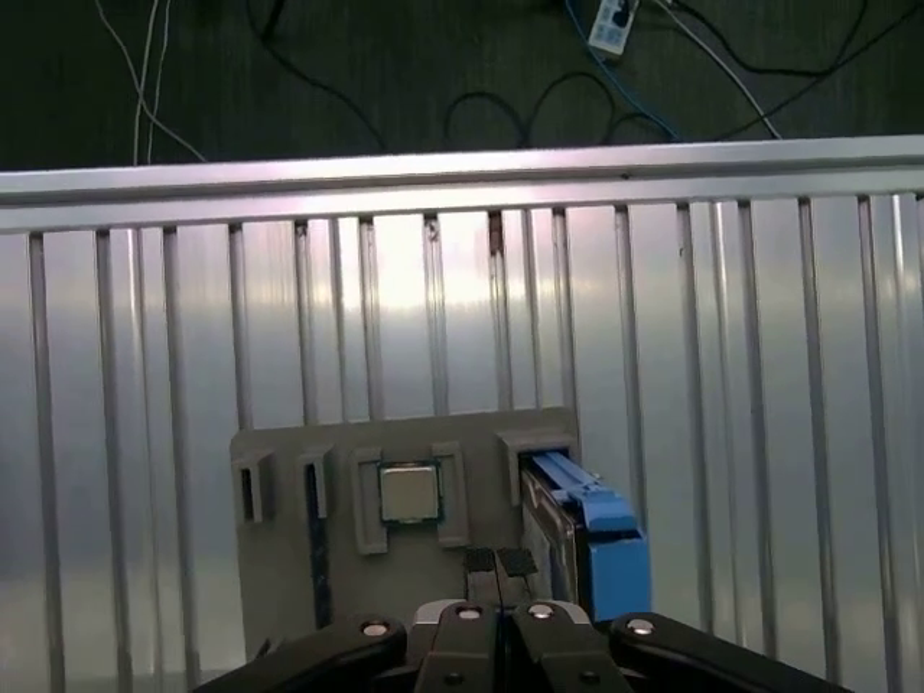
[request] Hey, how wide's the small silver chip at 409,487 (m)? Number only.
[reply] 0.034
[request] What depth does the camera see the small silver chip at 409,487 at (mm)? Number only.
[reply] 331
